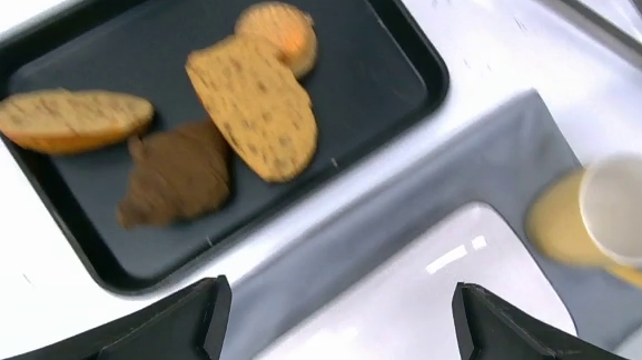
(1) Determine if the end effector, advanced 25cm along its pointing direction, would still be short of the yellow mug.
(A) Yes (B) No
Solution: (B) No
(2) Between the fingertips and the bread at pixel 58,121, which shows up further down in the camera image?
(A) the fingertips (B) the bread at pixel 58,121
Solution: (A) the fingertips
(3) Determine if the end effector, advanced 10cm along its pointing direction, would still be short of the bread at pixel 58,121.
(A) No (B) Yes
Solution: (B) Yes
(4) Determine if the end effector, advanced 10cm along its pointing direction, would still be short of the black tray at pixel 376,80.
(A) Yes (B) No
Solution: (A) Yes
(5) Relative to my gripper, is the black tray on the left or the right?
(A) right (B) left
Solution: (A) right
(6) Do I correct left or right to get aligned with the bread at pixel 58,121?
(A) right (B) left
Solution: (B) left
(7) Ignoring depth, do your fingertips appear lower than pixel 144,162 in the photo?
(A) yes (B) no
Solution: (A) yes
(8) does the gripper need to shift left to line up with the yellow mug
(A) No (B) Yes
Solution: (A) No
